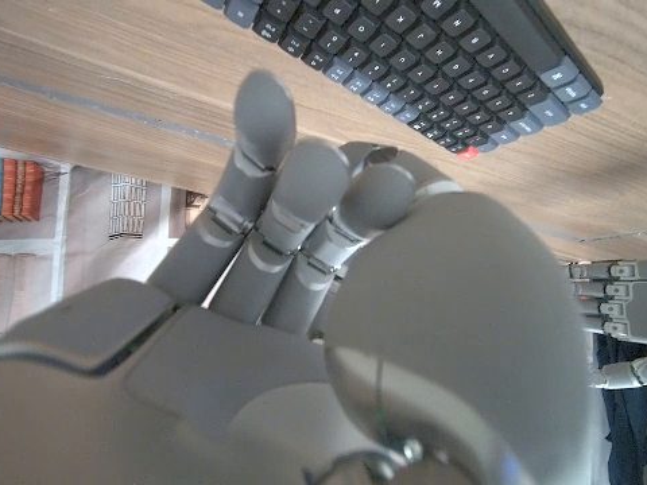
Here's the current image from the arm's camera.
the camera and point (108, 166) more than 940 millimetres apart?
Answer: no
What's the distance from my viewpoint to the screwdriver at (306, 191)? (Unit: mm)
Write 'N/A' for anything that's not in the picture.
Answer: N/A
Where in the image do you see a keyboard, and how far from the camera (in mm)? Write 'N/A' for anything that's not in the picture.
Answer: (415, 68), 217 millimetres
